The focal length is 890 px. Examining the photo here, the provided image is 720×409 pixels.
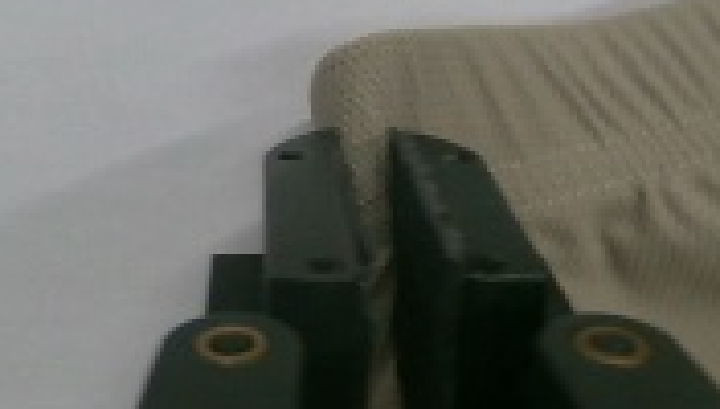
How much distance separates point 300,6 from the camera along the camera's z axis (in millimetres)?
136

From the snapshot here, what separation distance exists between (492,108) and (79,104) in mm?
60

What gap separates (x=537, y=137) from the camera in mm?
137

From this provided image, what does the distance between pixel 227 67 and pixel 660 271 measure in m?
0.07

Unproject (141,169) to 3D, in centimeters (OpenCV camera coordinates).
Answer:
(-3.0, -0.5, 12.1)

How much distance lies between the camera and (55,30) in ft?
0.41

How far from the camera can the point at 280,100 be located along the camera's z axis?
11.6 cm

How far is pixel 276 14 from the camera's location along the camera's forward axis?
0.13 meters

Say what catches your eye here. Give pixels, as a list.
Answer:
- waistband [717,92]

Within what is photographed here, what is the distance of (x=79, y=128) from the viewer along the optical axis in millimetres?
120

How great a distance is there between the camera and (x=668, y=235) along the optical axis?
139 mm

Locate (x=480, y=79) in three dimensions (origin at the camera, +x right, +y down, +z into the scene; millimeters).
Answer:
(17, -18, 133)

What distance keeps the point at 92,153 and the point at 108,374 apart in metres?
0.03

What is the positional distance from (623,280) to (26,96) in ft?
0.30

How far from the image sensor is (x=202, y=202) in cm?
12.2
